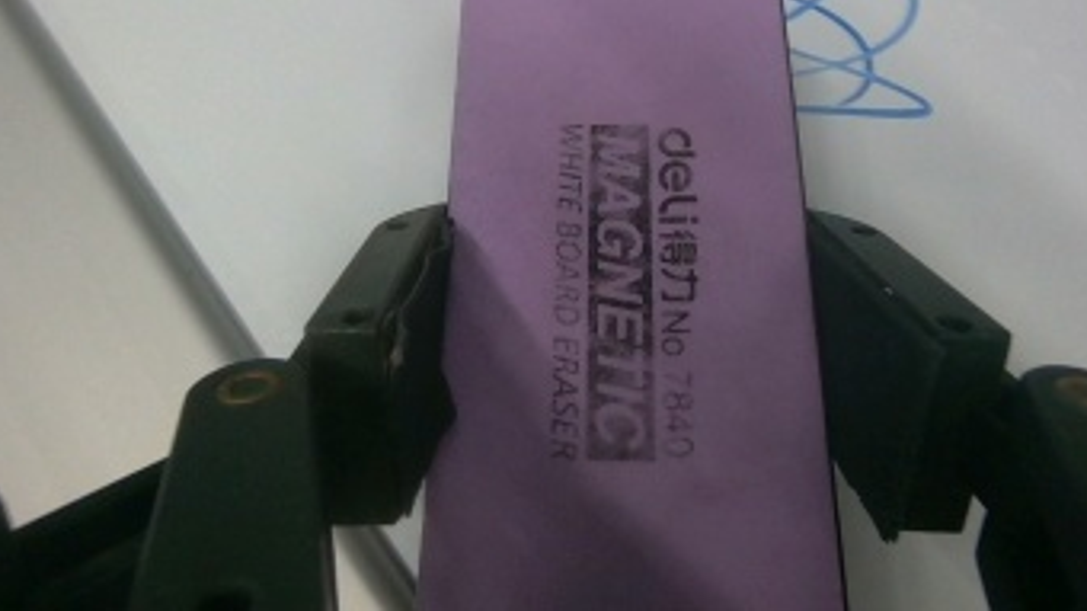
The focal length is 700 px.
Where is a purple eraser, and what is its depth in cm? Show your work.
Position in the image: (631, 484)
Edges: (452, 276), (807, 276)
Apparent size = 807 − 452 = 355 px
Real size ≈ 4.3 cm
Depth = focal length × real size ÷ apparent size = 700 × 4.3 ÷ 355 = 8.5 cm
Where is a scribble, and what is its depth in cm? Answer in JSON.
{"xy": [842, 84], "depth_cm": 13.3}
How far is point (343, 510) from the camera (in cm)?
7.4
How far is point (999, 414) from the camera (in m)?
0.067
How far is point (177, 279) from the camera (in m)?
0.129
